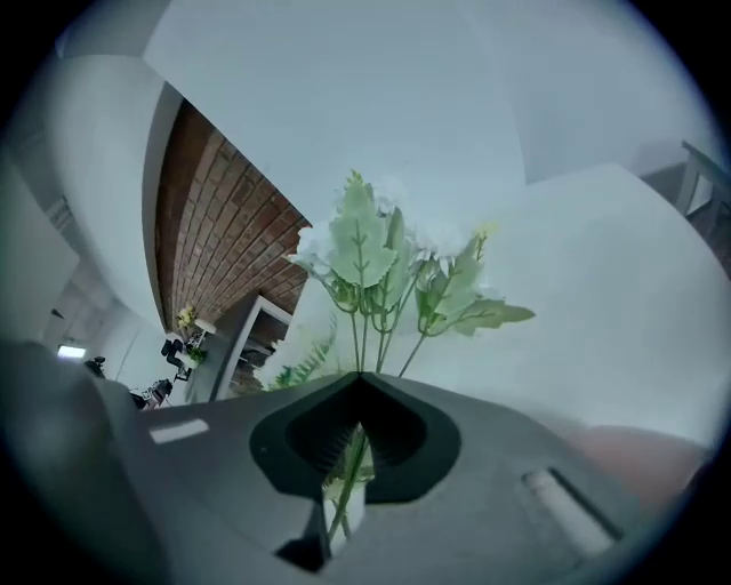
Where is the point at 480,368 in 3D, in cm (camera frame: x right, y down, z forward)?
(13.1, 8.8, 16.1)

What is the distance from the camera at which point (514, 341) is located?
15.3 cm

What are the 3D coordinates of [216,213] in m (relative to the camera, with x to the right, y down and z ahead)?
(-0.569, -0.300, 0.521)

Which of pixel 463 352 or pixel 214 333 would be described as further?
pixel 214 333

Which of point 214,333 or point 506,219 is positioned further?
point 214,333

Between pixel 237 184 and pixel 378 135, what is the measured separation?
0.510m

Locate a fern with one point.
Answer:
(299, 369)

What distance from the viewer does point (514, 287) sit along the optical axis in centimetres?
18.0

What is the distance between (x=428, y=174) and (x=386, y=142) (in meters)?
0.082

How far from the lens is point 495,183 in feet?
0.720

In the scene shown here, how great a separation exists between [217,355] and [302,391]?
1.048 metres

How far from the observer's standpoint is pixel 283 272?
0.754 m

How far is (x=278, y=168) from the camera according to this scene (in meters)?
0.250

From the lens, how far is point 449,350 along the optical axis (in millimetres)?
192

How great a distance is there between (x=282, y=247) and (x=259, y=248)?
116 mm

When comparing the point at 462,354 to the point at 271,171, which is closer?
the point at 462,354

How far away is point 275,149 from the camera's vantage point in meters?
0.222

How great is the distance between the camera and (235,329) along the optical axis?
2.518 feet
